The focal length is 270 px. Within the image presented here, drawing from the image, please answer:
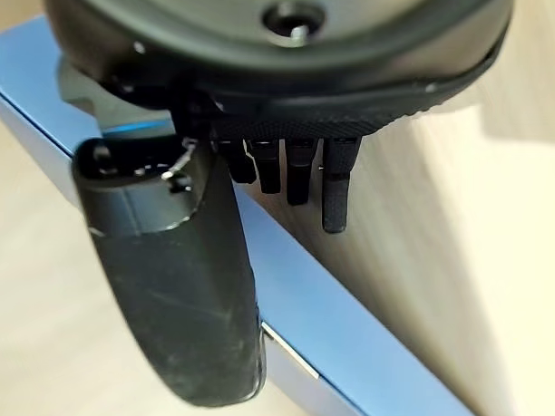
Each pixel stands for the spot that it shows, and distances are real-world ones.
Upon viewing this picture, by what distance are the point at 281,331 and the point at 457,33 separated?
9.8 cm

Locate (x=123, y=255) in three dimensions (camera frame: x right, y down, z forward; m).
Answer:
(-0.029, 0.009, 0.051)

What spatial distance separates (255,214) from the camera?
0.379 ft

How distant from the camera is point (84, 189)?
0.047 metres

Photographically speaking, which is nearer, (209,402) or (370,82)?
(370,82)

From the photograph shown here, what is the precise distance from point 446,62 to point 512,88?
0.190ft

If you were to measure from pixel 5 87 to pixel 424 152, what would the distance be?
0.497 ft

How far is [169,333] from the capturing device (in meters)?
0.068

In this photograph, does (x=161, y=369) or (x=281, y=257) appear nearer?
(x=161, y=369)

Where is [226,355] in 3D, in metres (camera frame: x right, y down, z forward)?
(-0.014, 0.041, 0.075)

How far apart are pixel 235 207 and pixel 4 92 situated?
0.092m

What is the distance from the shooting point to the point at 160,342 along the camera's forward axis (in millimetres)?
70

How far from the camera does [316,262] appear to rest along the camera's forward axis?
0.410 feet

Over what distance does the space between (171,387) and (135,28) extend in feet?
0.301

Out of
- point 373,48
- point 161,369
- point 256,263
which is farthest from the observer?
point 256,263

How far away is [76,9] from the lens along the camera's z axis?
3.8 cm

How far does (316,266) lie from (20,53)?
0.138 m

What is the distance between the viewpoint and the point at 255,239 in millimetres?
111

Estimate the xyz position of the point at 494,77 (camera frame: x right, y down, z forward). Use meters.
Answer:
(0.066, -0.039, 0.083)

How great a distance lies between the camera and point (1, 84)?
94 millimetres

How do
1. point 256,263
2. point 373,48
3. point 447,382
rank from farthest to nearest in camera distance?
point 447,382 > point 256,263 > point 373,48

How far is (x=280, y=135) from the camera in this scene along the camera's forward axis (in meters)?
0.059

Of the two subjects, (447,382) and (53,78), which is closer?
(53,78)
